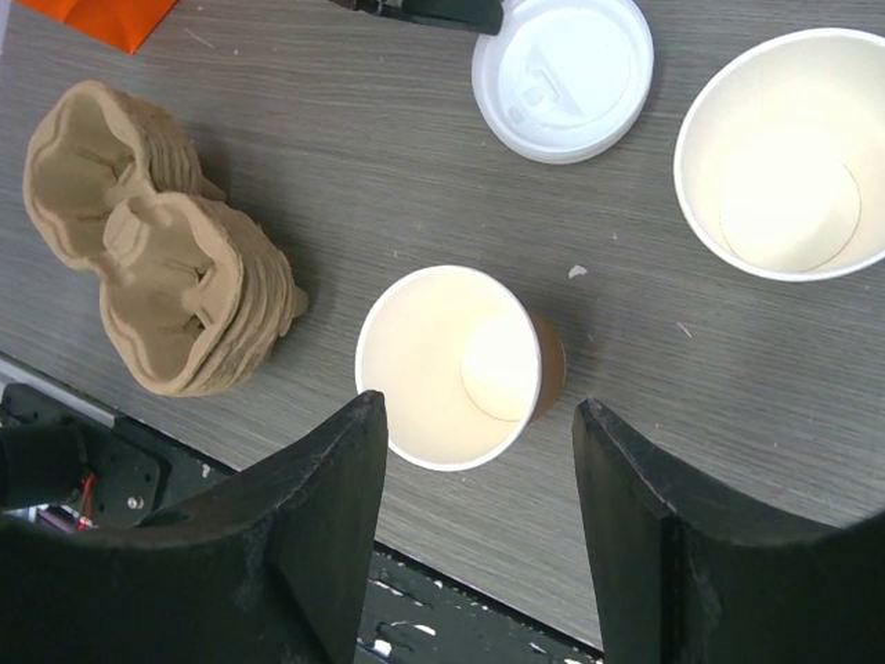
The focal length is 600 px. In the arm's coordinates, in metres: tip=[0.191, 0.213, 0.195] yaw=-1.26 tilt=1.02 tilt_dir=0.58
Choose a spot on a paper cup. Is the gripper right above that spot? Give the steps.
Paper cup: pixel (459, 356)
Spot straight below the gripper: (623, 402)
Offset right in the image ≈ -0.091 m
Offset up in the image ≈ 0.027 m
Image right, in the arm's axes = (cos(yaw), sin(yaw)) = (cos(-1.26), sin(-1.26)) = (0.306, -0.952)
Image up, in the arm's axes = (-sin(yaw), cos(yaw)) = (0.952, 0.306)
Move = offset right × image right + offset up × image up = -0.091 × (0.306, -0.952) + 0.027 × (0.952, 0.306) = (-0.002, 0.095) m
Target = tip + move = (0.191, 0.213) + (-0.002, 0.095) = (0.189, 0.308) m
Length of the move = √((-0.002)² + 0.095²) = 0.095 m
Lined up (within 0.02 m)? 0.095 ≥ 0.02, so no
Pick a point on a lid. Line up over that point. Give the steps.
Lid: pixel (564, 62)
Spot straight below the gripper: (623, 402)
Offset right in the image ≈ -0.019 m
Offset up in the image ≈ 0.178 m
Image right, in the arm's axes = (cos(yaw), sin(yaw)) = (cos(-1.26), sin(-1.26)) = (0.306, -0.952)
Image up, in the arm's axes = (-sin(yaw), cos(yaw)) = (0.952, 0.306)
Move = offset right × image right + offset up × image up = -0.019 × (0.306, -0.952) + 0.178 × (0.952, 0.306) = (0.164, 0.073) m
Target = tip + move = (0.191, 0.213) + (0.164, 0.073) = (0.355, 0.286) m
Length of the move = √(0.164² + 0.073²) = 0.180 m
Lined up already (within 0.02 m)? 0.180 ≥ 0.02, so no
